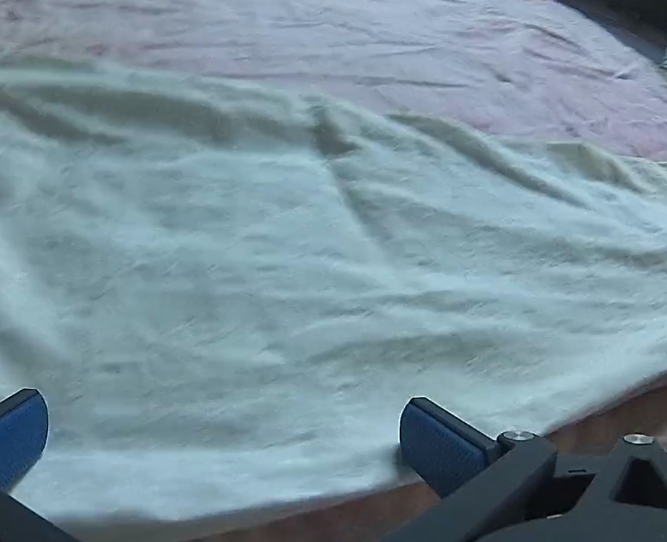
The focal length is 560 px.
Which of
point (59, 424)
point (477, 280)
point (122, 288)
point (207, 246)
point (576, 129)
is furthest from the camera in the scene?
point (576, 129)

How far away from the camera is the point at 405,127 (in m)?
0.289

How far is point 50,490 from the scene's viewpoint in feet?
0.371

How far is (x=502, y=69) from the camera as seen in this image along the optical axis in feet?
1.498

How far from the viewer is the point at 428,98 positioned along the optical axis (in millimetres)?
356

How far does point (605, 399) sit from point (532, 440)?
114mm

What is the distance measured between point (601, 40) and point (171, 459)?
834mm

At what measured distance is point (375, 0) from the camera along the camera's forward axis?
511 mm

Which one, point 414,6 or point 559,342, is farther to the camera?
point 414,6

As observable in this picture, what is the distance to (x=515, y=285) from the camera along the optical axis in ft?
0.732

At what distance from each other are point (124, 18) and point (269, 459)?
1.064 ft

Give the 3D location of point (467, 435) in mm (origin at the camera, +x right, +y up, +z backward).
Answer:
(30, -35, -114)

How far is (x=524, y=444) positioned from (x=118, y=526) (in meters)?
0.091

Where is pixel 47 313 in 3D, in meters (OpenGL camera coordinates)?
(-0.085, -0.013, -0.150)

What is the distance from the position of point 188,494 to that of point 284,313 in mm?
73

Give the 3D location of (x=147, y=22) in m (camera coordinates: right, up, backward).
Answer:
(-0.123, 0.172, -0.338)

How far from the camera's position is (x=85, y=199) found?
18.9cm

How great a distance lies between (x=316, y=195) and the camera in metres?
0.226

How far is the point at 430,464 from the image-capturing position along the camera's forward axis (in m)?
0.124

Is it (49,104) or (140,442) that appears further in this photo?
(49,104)

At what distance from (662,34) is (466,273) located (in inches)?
80.03

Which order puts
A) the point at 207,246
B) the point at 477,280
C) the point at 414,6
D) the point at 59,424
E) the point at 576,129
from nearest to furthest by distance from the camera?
the point at 59,424 → the point at 207,246 → the point at 477,280 → the point at 576,129 → the point at 414,6
